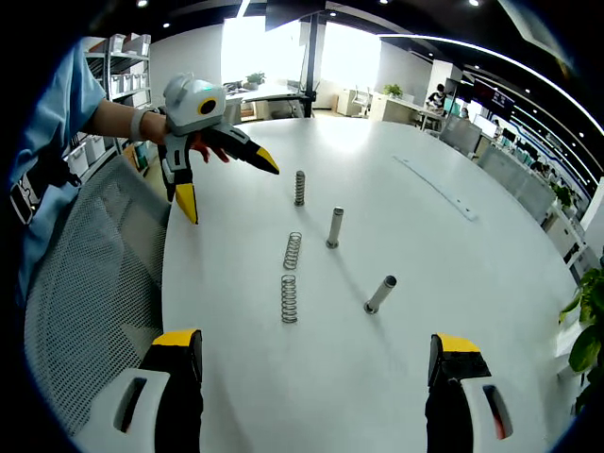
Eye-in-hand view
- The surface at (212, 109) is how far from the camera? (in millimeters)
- 193mm
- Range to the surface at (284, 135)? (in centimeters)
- 56.3cm
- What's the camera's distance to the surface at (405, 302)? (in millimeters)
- 215mm
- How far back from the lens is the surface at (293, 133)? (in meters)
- 0.577m
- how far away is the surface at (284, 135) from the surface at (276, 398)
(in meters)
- 0.637m
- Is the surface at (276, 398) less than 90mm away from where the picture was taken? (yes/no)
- no
